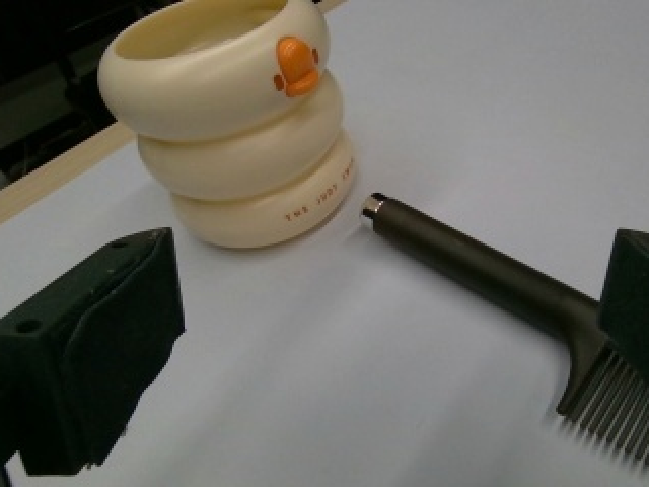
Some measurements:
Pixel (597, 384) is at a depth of 14 cm.
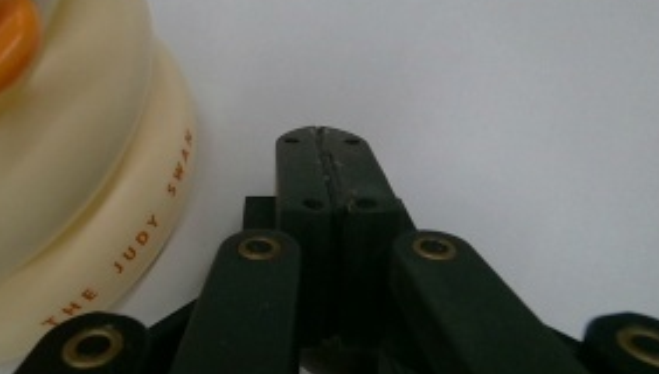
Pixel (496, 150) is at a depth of 14 cm.
